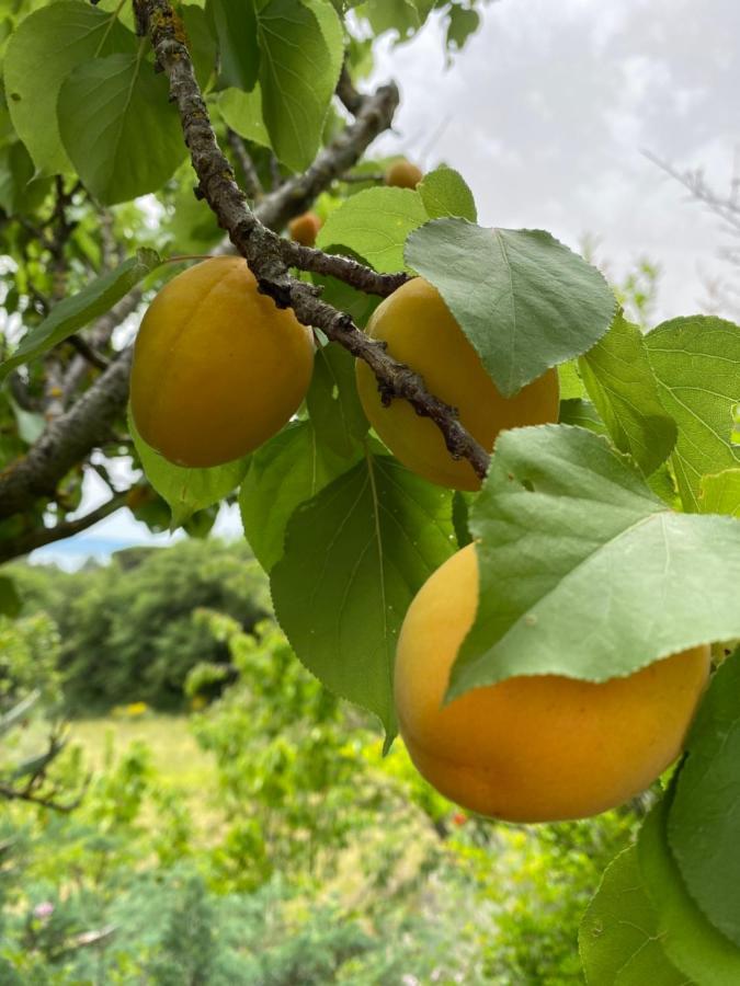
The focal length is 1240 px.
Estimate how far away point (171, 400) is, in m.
0.268
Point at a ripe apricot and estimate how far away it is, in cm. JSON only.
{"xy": [532, 718], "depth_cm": 20.3}
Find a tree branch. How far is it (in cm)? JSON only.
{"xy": [340, 268], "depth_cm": 25.9}
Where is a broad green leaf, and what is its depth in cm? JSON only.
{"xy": [361, 575], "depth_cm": 28.9}
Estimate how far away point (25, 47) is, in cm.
35.0
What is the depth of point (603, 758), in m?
0.205
